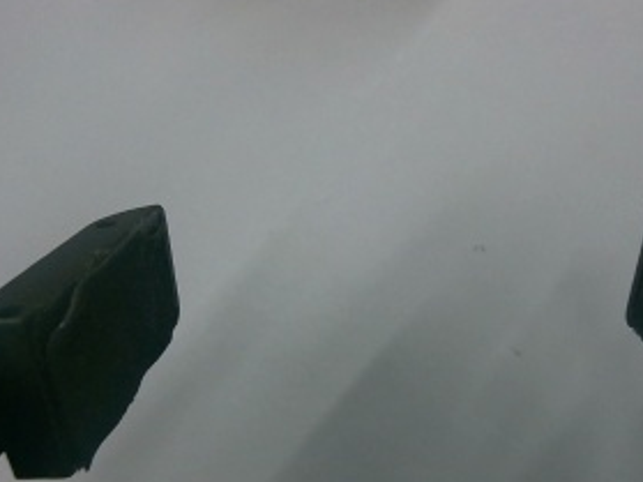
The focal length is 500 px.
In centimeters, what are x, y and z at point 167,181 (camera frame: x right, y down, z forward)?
(-5.3, -2.1, 18.0)

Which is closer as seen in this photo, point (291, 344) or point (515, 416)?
point (515, 416)

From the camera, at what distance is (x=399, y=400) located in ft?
0.390

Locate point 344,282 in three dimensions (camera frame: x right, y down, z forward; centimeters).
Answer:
(0.7, 1.2, 13.9)

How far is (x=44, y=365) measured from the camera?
65mm

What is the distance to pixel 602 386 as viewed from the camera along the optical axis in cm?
10.6

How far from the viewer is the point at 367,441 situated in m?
0.116

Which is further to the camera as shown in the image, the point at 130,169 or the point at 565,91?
the point at 130,169

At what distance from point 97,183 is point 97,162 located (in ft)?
0.035

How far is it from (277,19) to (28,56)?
0.415 feet

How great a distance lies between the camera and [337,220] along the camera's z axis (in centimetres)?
15.0

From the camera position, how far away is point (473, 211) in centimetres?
13.9

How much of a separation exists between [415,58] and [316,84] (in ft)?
0.120

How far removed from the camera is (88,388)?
0.071m

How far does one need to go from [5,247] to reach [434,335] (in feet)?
0.506

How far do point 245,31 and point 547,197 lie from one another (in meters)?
0.143

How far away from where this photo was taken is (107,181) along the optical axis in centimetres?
18.9

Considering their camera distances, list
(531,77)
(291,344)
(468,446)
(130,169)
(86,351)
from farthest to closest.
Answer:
(130,169), (531,77), (291,344), (468,446), (86,351)

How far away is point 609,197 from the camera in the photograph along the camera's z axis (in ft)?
0.421

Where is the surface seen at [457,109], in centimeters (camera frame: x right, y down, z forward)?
(4.4, -4.2, 15.9)

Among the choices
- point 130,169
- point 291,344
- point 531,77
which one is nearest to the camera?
point 291,344

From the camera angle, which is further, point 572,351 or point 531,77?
point 531,77

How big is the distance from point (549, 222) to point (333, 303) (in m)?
0.063
